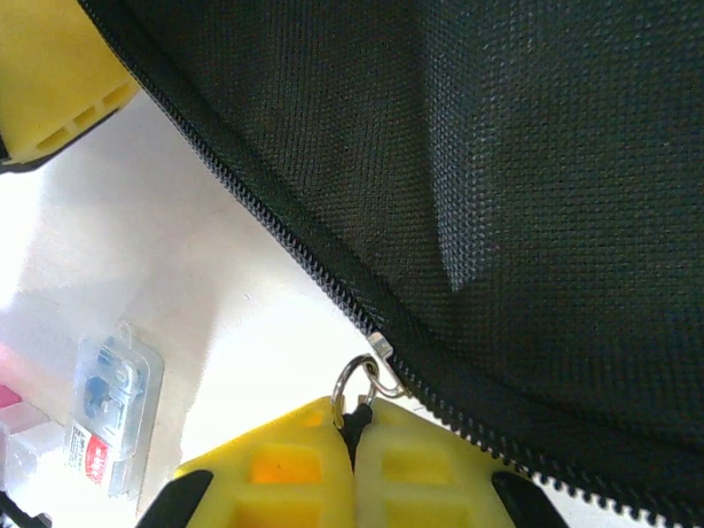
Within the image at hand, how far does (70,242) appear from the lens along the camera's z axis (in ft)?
0.771

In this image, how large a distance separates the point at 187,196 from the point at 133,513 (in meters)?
0.170

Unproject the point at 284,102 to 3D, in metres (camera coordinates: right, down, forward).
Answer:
(-0.018, -0.043, 0.119)

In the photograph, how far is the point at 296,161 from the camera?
4.64 inches

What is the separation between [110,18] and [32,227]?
170 mm

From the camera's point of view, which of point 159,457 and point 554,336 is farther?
point 159,457

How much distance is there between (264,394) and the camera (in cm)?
18.5

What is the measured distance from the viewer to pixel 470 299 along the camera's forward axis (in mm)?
99

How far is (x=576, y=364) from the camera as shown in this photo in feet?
0.283

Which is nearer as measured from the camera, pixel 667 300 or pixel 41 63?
pixel 667 300

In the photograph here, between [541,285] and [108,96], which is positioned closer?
[541,285]

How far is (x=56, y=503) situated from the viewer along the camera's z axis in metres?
0.259

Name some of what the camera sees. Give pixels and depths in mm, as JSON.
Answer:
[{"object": "zipper", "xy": [281, 231], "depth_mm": 113}]

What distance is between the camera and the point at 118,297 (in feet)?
0.726

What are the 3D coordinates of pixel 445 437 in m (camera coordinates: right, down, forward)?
(0.015, 0.028, 0.074)

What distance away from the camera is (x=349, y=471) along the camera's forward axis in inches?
2.59

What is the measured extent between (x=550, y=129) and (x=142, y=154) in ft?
0.584

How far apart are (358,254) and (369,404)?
3.8 centimetres
